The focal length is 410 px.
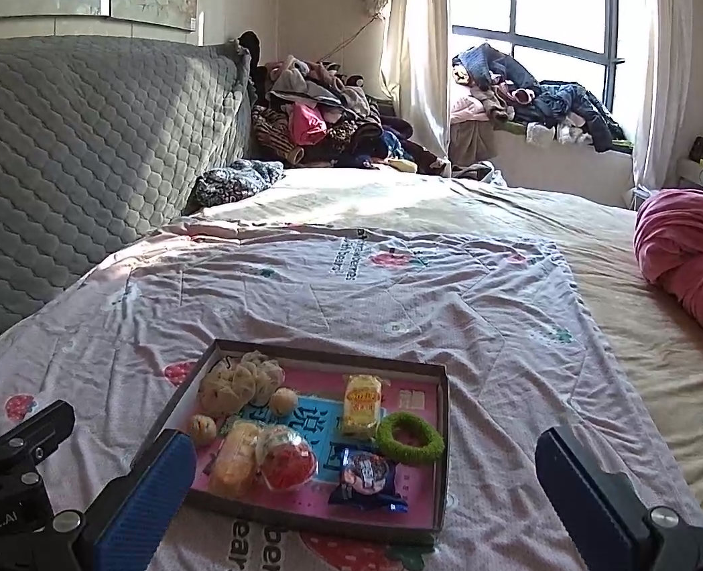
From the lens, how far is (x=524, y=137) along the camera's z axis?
2482 mm

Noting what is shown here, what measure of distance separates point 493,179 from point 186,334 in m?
2.090

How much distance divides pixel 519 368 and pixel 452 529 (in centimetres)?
26.4

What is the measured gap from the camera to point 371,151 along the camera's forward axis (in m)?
1.919

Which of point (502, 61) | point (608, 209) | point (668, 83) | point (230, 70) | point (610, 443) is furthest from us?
point (502, 61)

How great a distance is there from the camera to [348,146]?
6.141 feet

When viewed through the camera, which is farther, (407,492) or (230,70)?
(230,70)

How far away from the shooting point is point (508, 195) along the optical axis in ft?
4.621

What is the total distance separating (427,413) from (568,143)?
2661mm

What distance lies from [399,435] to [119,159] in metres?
0.989

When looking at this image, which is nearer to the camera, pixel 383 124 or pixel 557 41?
pixel 383 124

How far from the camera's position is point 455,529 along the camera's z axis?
0.318 meters

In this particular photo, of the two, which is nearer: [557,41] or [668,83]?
[668,83]

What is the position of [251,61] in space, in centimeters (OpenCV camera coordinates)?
(-50.7, -112.7, 181.2)

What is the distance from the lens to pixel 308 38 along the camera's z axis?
7.753 ft

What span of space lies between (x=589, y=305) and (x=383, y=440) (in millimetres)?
529

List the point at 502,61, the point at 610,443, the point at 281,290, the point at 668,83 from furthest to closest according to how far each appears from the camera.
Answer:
1. the point at 502,61
2. the point at 668,83
3. the point at 281,290
4. the point at 610,443

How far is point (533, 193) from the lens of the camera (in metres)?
1.478

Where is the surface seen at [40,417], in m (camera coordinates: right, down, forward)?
(-0.139, 0.055, 0.138)

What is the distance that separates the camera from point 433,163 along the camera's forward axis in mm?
2163

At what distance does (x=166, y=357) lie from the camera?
0.539m

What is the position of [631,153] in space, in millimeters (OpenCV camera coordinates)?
(1985, -985, 2347)

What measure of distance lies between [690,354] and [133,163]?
1367 mm
